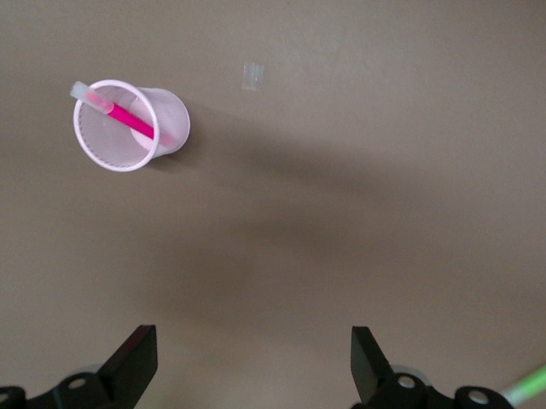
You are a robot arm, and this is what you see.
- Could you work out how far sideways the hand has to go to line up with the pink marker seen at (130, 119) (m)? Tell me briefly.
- 0.141 m to the left.
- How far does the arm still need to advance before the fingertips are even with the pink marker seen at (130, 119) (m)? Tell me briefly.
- About 0.191 m.
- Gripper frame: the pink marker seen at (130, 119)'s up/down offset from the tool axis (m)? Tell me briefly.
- Looks like 0.138 m up.
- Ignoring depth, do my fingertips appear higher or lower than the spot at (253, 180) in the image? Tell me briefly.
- The fingertips are lower in the image.
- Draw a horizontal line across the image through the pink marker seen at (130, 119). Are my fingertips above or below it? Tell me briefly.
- The fingertips appear below the pink marker seen at (130, 119) in the image.
